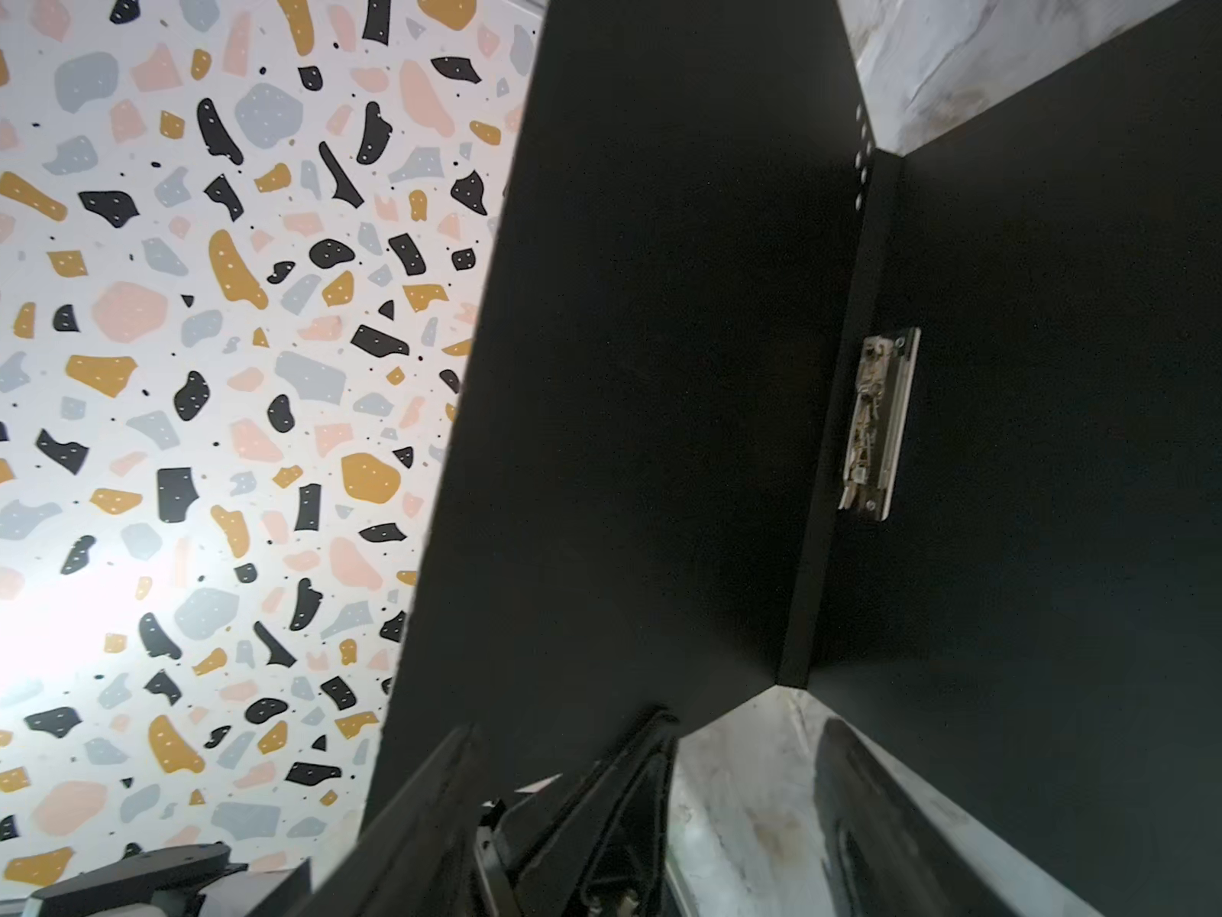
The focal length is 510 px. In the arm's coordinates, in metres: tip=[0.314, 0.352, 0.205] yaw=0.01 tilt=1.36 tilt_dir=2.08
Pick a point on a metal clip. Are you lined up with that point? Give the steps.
Metal clip: at (887, 358)
Where the gripper would land, going straight down: (1176, 764)
Error right in the picture ≈ -0.043 m
Error up in the picture ≈ 0.189 m
Picture right, in the arm's axes = (cos(yaw), sin(yaw)) = (cos(0.01), sin(0.01)) = (1.000, 0.010)
Picture up, in the arm's axes = (-sin(yaw), cos(yaw)) = (-0.010, 1.000)
Move = error right * picture right + error up * picture up = -0.043 * (1.000, 0.010) + 0.189 * (-0.010, 1.000) = (-0.045, 0.189) m
Goal = tip + move = (0.314, 0.352) + (-0.045, 0.189) = (0.269, 0.541) m
Length of the move = sqrt((-0.045)^2 + 0.189^2) = 0.194 m
Lined up (within 0.02 m)? 0.194 >= 0.02, so no
